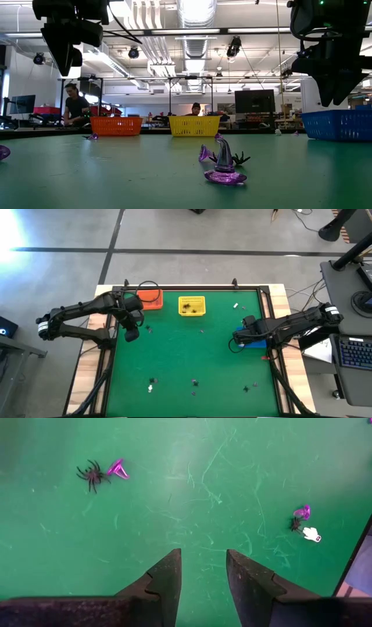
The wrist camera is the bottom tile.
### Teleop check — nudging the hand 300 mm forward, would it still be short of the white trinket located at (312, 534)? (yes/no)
No

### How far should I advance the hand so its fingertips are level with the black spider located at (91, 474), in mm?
Roughly 115 mm

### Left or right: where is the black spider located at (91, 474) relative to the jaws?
Left

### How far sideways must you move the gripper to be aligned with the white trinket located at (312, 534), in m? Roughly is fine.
Right 0.20 m

